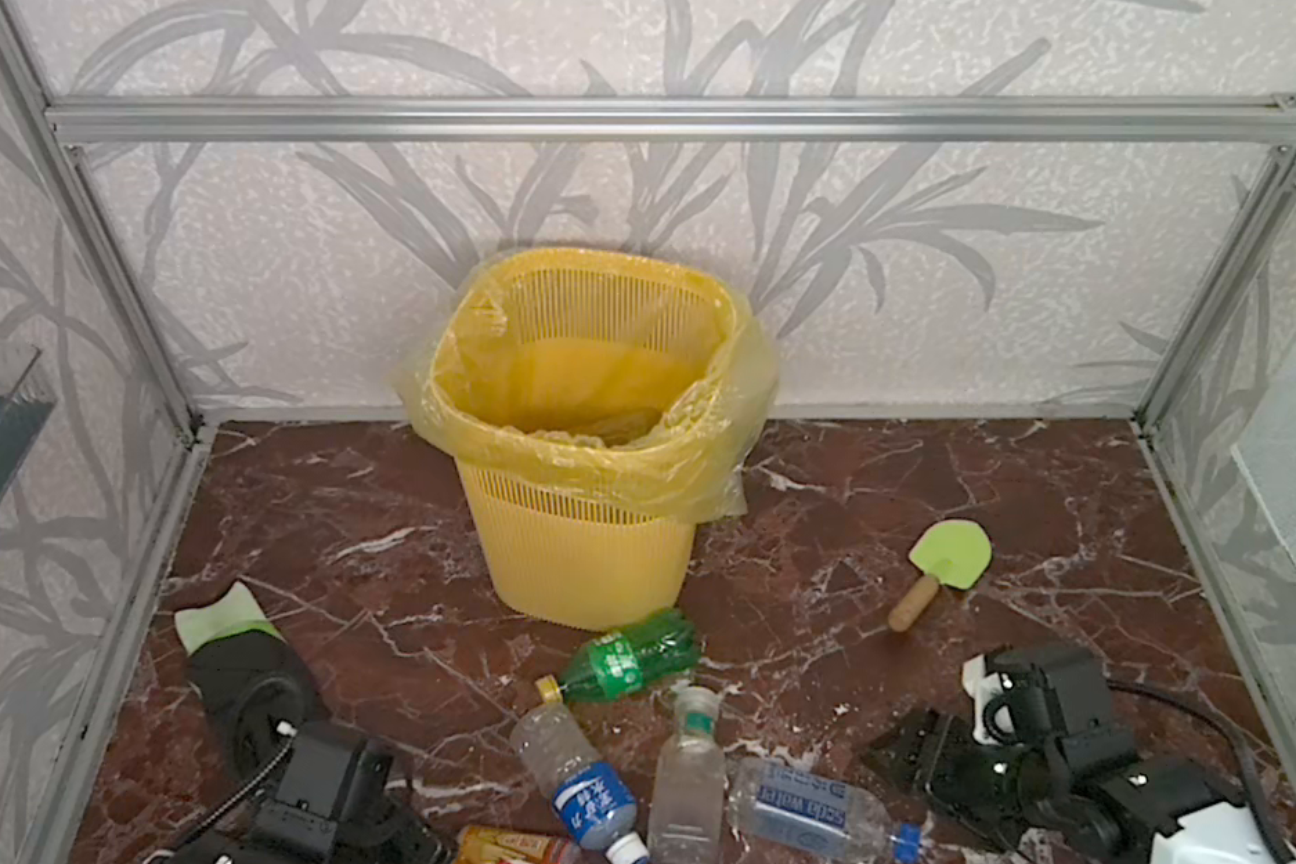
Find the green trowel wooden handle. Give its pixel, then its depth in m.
(957, 552), 1.107 m
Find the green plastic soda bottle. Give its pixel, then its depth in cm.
(665, 646), 97.3 cm
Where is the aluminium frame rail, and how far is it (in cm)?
(73, 120), 96.1 cm
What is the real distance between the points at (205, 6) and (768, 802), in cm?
85.6
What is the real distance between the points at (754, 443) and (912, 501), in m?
0.370
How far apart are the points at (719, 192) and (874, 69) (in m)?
0.191
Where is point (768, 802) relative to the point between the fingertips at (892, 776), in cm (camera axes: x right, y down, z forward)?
-10.3, 2.5, 1.0
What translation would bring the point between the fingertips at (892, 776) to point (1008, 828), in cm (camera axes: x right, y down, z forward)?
4.6, 0.1, -13.6
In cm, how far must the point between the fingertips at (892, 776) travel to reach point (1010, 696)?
18.8
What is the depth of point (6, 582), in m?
0.941
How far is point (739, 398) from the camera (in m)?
0.825
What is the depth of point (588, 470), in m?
0.800
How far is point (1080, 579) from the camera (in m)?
1.095
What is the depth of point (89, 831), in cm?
90.8
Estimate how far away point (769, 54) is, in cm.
95.1
